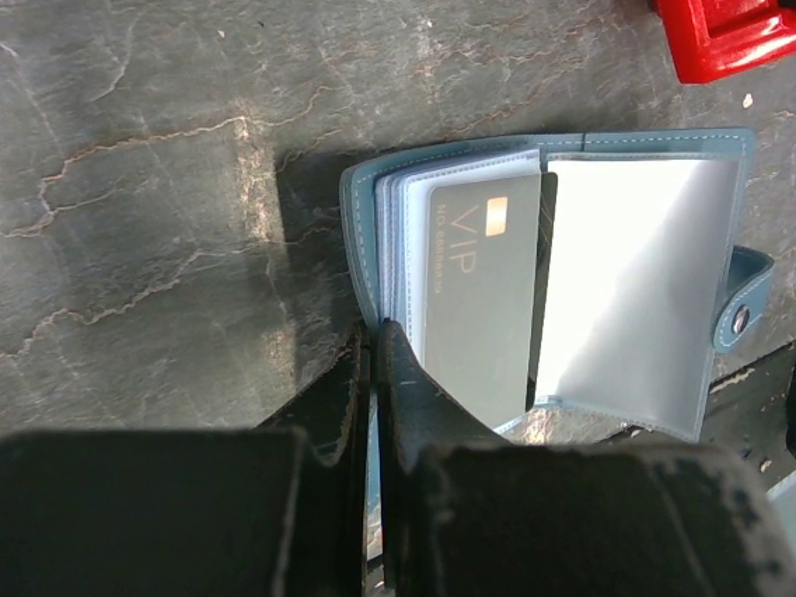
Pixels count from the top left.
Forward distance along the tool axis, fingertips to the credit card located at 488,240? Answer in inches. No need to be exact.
1
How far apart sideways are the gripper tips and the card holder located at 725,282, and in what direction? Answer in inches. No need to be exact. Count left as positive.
-4
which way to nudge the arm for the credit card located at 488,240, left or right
right
